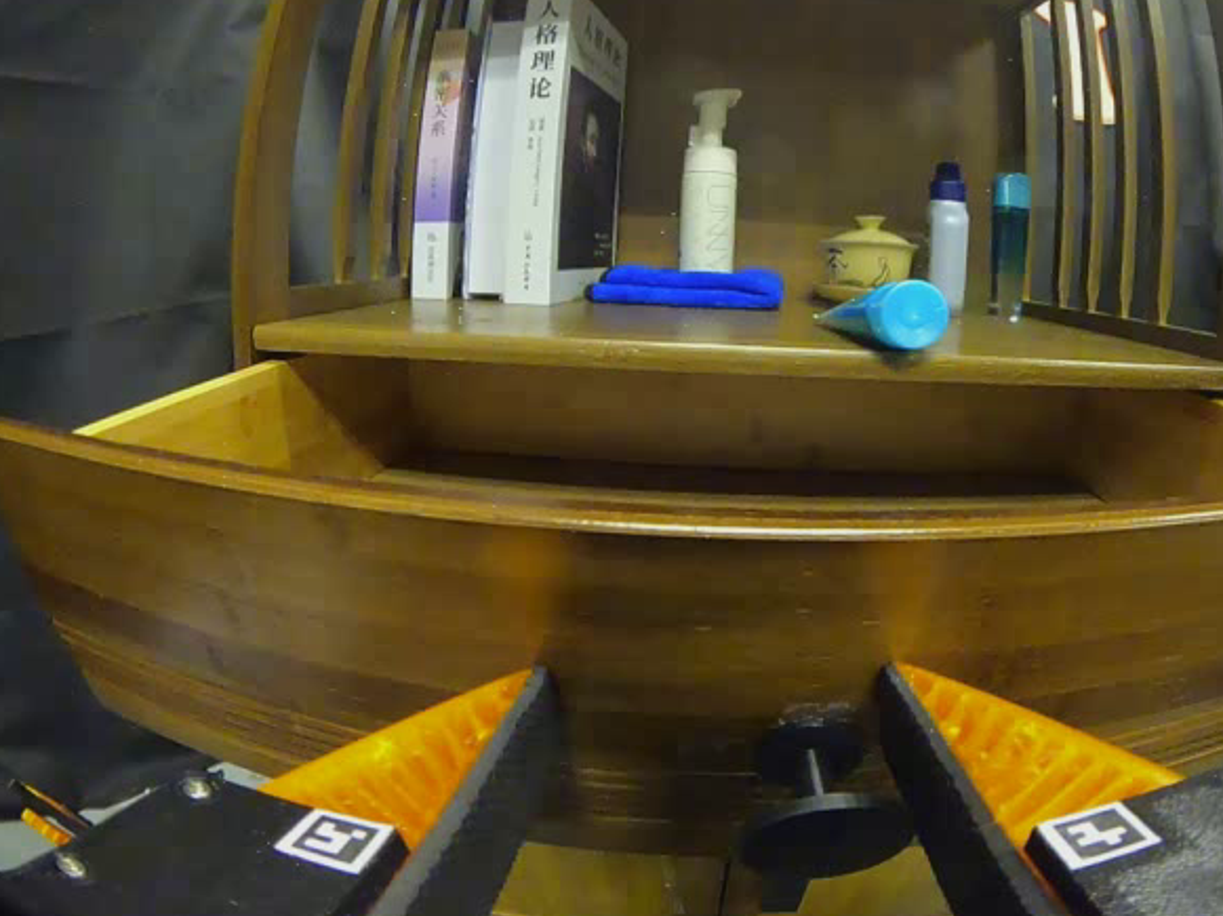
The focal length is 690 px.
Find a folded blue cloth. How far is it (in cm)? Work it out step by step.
Pixel: (689, 289)
Edge pixels: (594, 284), (784, 290)
Size in the image = √((784 - 594)² + (290 - 284)²) = 190 px
True size ≈ 13.6 cm
Distance from the camera = focal length × true size / size in the image = 690 × 13.6 / 190 = 49.4 cm
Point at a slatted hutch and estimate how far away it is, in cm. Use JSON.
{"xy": [1137, 125], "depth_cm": 41.2}
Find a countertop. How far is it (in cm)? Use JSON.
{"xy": [525, 331], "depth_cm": 31.1}
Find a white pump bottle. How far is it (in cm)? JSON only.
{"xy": [710, 188], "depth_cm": 53.6}
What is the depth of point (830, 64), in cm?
60.1
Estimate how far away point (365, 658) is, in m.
0.14
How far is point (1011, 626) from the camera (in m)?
0.13
